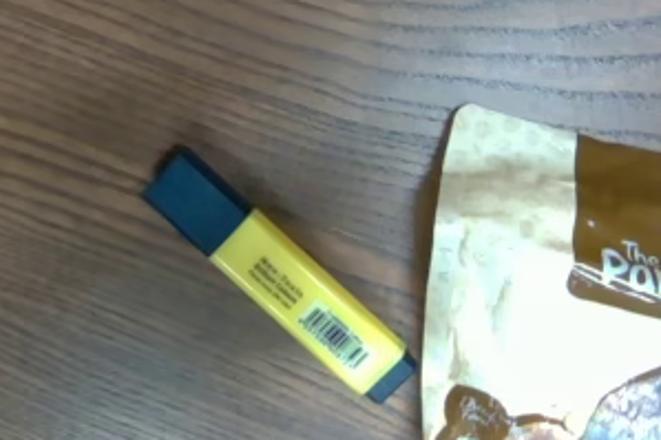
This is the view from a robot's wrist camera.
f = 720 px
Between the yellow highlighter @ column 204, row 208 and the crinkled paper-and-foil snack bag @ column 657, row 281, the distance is 15cm.
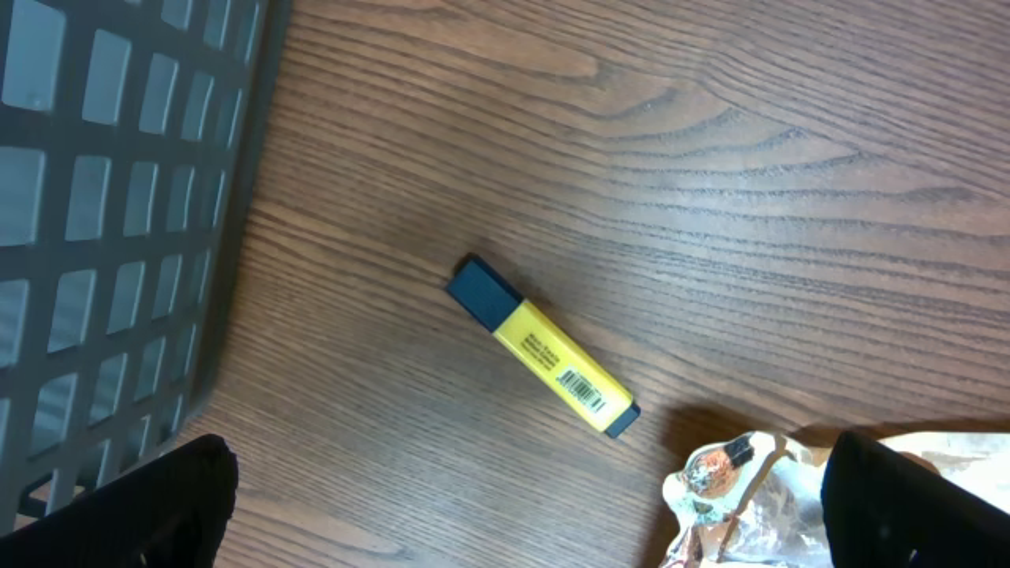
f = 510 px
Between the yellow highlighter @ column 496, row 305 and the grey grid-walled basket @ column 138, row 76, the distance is 16cm.
